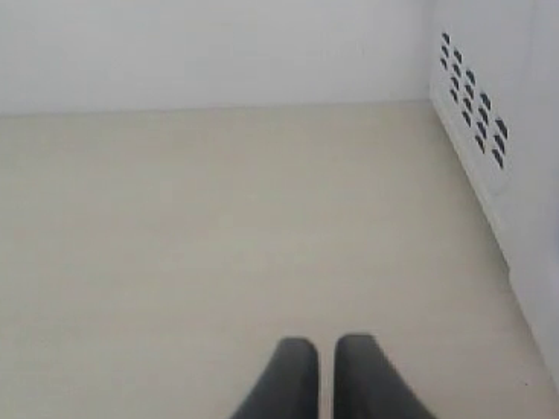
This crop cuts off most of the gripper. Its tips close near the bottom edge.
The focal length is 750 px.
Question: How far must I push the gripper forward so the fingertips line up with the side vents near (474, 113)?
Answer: Close to 14.6 inches.

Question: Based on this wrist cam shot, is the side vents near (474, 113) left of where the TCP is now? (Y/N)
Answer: N.

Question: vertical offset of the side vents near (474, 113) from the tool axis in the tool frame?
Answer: Move the gripper 1.3 inches down.

